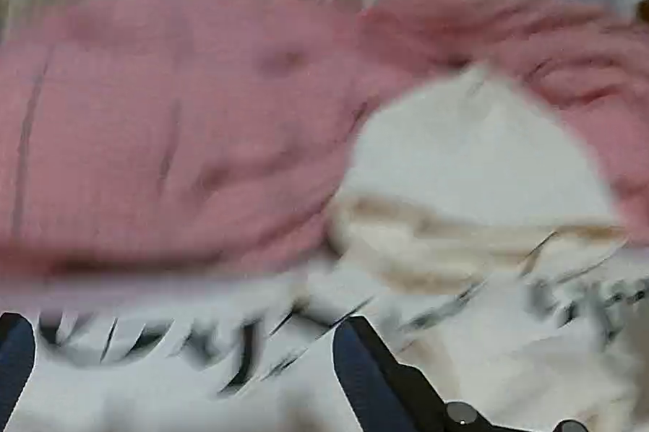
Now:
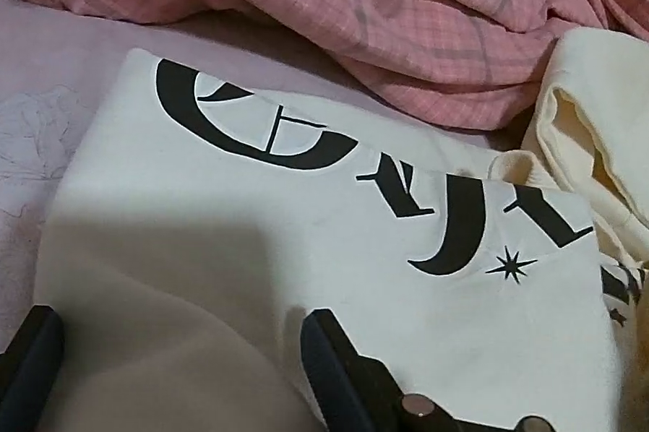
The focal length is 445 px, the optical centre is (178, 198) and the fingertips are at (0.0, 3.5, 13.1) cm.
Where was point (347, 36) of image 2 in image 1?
[158, 253]
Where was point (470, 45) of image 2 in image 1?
[273, 199]
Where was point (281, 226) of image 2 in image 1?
[120, 408]
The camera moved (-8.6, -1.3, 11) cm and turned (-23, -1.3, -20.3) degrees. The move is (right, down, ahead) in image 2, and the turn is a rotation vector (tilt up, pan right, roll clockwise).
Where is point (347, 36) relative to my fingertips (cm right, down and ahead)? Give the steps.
Match in image 1: (158, 253)
Lens distortion: too large to triangulate
Estimated depth: about 21.4 cm
Right of the camera: about 9.0 cm
Down from the camera: about -8.7 cm
From the fingertips = (right, down, depth) - fingertips = (9.0, -8.7, 21.4) - (0.0, 3.5, 13.1) = (9.0, -12.2, 8.3) cm
Between the fingers? no
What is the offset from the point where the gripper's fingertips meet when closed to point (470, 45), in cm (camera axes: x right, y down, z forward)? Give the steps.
Match in image 1: (273, 199)
Lens distortion: too large to triangulate
Estimated depth: about 23.6 cm
Right of the camera: about 19.4 cm
Down from the camera: about -10.2 cm
From the fingertips = (right, down, depth) - fingertips = (19.4, -10.2, 23.6) - (0.0, 3.5, 13.1) = (19.4, -13.7, 10.5) cm
Between the fingers? no
